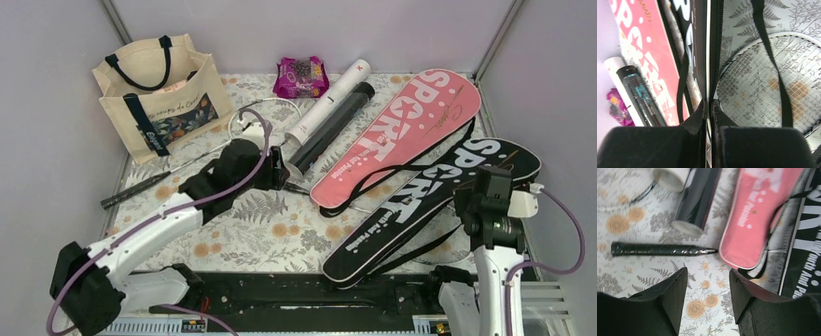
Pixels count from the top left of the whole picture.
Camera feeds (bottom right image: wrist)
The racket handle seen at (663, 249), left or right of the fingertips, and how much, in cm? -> left: 9.2
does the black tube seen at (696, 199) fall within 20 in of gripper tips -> yes
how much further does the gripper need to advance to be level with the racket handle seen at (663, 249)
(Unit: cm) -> 10.2
